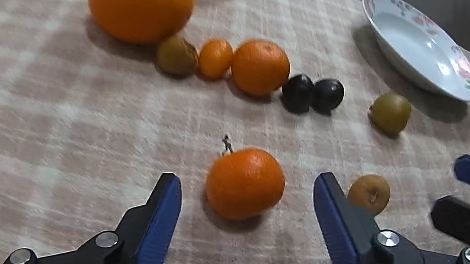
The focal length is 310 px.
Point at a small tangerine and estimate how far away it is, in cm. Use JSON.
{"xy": [245, 182], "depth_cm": 12.9}
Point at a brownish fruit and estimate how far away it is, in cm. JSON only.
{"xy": [176, 55], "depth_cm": 18.9}
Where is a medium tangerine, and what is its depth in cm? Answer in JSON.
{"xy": [260, 66], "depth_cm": 19.2}
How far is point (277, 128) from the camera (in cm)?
19.4
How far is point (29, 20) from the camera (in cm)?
18.4
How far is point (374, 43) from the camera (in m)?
0.321
